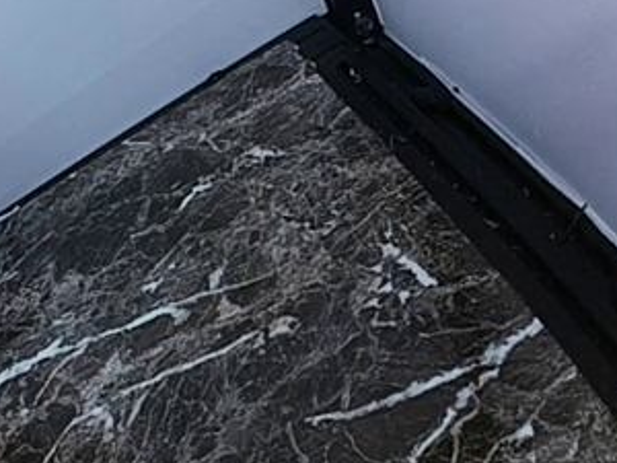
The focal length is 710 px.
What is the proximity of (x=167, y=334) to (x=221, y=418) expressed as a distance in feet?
0.216

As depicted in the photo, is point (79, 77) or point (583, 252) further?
point (79, 77)

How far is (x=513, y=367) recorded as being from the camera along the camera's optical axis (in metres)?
0.308

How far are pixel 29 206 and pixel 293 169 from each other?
0.688 ft

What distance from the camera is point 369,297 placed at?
0.356 meters

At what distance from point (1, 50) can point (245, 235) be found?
223mm

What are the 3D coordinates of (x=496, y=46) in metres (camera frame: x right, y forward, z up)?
(0.110, 0.386, 0.104)

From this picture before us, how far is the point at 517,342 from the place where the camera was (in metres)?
0.314

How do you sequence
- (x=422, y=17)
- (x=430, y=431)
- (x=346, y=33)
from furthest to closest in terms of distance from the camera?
(x=346, y=33) → (x=422, y=17) → (x=430, y=431)

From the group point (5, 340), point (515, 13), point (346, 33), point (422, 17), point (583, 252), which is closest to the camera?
point (515, 13)

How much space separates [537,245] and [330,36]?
0.791 ft

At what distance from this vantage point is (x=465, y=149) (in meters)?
0.440

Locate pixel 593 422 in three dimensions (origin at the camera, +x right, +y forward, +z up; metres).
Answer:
(0.123, 0.280, -0.082)

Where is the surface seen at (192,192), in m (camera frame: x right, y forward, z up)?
(-0.074, 0.445, 0.025)

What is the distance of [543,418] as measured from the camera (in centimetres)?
28.9

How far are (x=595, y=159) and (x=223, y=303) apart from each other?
21.5 cm

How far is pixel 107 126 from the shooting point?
1.724 feet

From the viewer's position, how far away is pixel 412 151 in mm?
413

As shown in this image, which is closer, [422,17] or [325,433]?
[325,433]

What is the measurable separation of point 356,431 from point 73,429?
16.0 cm

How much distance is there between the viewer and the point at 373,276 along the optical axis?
363 mm

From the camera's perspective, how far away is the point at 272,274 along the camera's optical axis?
384 mm

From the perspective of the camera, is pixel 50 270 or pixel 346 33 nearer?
pixel 50 270
